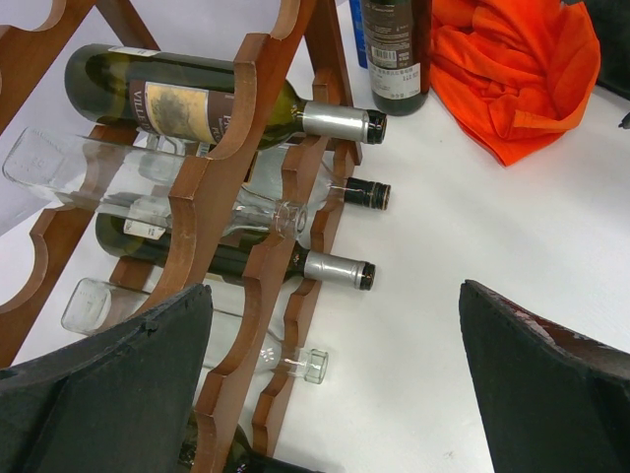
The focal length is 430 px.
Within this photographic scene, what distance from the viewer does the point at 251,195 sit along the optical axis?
1.102 ft

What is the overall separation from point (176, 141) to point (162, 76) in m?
0.06

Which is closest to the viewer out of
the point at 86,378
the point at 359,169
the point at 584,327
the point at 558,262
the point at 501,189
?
the point at 86,378

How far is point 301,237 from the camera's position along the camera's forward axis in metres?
0.46

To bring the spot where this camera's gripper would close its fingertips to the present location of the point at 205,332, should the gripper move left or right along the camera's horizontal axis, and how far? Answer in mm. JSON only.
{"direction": "left", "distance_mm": 43}

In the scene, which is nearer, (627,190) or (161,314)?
(161,314)

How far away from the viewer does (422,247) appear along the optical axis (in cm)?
45.7

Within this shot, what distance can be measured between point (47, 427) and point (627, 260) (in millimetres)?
487

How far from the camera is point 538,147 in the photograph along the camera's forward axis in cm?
46.9

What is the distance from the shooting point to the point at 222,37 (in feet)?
2.03

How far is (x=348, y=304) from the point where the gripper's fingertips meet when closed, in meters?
0.30

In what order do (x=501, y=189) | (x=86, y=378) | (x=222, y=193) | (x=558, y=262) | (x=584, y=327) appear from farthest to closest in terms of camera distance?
1. (x=501, y=189)
2. (x=558, y=262)
3. (x=584, y=327)
4. (x=222, y=193)
5. (x=86, y=378)

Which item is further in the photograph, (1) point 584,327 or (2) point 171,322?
(1) point 584,327

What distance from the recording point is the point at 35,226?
37.8cm

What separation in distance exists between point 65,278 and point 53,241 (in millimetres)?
155

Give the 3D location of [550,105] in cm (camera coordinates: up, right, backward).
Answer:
(14.9, 26.9, -46.7)

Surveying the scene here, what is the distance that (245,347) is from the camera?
310 millimetres

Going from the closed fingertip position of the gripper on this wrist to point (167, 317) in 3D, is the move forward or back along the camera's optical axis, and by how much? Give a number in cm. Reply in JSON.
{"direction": "back", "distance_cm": 3.7}

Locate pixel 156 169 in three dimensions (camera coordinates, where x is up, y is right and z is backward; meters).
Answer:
(0.055, -0.131, -0.361)

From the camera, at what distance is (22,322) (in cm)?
36.2

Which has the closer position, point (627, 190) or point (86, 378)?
point (86, 378)

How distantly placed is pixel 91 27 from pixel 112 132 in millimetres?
143

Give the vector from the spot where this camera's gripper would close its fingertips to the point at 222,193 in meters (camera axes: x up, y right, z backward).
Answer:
(0.043, -0.058, -0.092)

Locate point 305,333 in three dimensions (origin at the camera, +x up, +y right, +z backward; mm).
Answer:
(-98, -9, -430)

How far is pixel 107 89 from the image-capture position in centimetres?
39.0

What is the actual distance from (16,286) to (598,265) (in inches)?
26.36
